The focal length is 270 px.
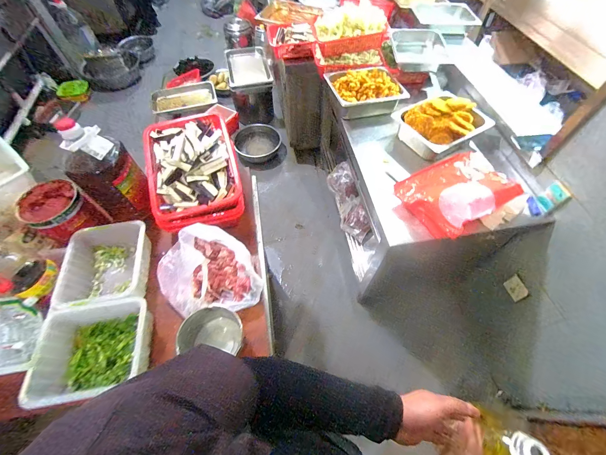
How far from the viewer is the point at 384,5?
168.5 centimetres

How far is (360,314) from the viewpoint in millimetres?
1653

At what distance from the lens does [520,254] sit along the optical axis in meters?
1.121

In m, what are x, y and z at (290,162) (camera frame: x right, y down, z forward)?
(-0.102, -0.545, 2.259)

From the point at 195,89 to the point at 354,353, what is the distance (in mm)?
2522

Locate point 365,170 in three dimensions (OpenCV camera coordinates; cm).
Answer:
(24.9, -22.5, 106.1)

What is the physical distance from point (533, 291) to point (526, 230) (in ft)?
0.844

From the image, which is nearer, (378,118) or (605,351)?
(605,351)

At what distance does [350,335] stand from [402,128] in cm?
120.0

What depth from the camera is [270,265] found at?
170.2cm

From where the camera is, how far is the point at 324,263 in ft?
5.808

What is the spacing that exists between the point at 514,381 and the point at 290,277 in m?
1.199

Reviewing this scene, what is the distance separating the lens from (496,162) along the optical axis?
1156 millimetres

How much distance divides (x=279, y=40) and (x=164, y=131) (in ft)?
3.675

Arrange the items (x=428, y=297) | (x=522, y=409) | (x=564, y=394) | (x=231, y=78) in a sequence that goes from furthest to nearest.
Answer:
(x=231, y=78) > (x=428, y=297) > (x=522, y=409) > (x=564, y=394)

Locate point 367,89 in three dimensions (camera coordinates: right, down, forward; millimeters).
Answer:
(290, -619, 1203)

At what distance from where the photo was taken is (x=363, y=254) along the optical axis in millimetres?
1583

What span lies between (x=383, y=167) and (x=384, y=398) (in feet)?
2.803

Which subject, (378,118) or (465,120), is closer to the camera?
(465,120)

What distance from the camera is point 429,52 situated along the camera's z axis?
4.732ft

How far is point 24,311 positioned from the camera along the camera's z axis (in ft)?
2.290

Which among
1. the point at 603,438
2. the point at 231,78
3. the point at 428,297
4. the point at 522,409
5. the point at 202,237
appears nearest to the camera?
the point at 202,237

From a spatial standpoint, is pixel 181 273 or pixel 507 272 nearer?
pixel 181 273
